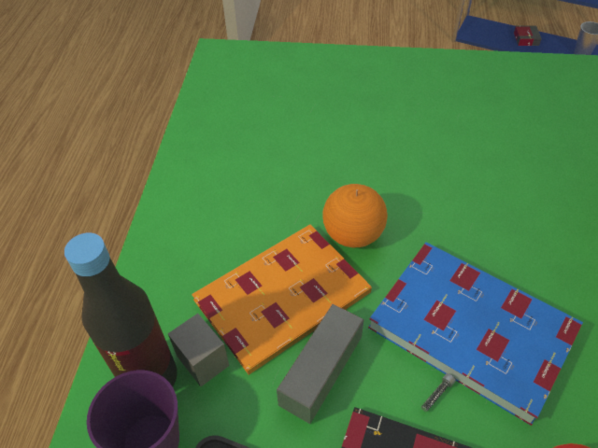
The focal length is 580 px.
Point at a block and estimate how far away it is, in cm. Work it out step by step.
Pixel: (199, 349)
Endpoints: (181, 324), (218, 373)
Size in pixels = sqrt((218 - 181)**2 + (373 - 324)**2) = 61 px
Actual size ~ 6.7 cm
Distance = focal length * actual size / size in pixels = 580 * 6.7 / 61 = 63.7 cm
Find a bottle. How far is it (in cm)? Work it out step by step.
Pixel: (118, 313)
Endpoints: (85, 327), (149, 301)
Size in pixels = sqrt((149 - 85)**2 + (327 - 301)**2) = 69 px
Actual size ~ 5.7 cm
Distance = focal length * actual size / size in pixels = 580 * 5.7 / 69 = 47.9 cm
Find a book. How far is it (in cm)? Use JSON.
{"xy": [279, 297], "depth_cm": 67.6}
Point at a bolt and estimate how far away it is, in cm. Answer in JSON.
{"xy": [438, 391], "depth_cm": 60.3}
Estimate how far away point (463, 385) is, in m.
0.616
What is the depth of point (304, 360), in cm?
59.2
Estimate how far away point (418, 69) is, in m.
0.963
